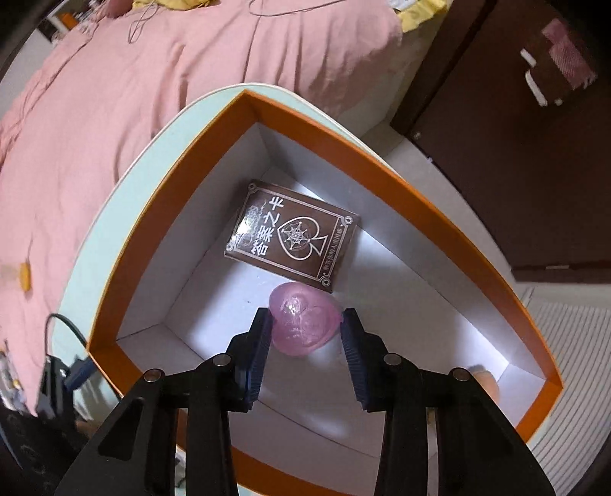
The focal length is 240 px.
Question: Would a ruler show the brown card pack as wider than 4 centimetres? Reply YES or NO.
Answer: YES

Question: How far is the brown card pack @ [287, 233] located from the round tan fuzzy plush toy @ [484, 377]? Report lengths in cm.
Answer: 17.5 centimetres

Question: What distance separates the brown card pack from the camera? Report lengths in cm.
Answer: 11.1 centimetres

